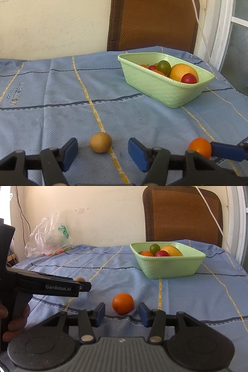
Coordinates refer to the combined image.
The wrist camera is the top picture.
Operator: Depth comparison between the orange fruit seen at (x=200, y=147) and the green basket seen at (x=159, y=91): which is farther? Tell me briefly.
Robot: the green basket
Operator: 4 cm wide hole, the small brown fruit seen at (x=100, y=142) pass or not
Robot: yes
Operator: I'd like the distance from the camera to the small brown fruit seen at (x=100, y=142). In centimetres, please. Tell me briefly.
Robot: About 15.3 cm.
